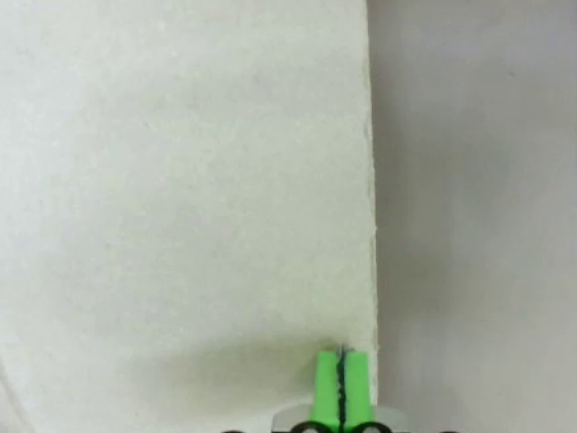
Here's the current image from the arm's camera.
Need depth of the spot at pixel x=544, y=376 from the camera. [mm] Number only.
202
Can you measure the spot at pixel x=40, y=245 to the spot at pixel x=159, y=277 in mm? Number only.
36
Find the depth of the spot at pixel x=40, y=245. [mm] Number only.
121
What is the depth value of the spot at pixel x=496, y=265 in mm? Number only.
188
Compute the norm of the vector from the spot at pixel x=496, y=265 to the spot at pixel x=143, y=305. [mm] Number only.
144
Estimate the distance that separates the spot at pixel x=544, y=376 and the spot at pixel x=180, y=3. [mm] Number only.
225
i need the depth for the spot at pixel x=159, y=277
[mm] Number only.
126
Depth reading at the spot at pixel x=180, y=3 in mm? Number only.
107
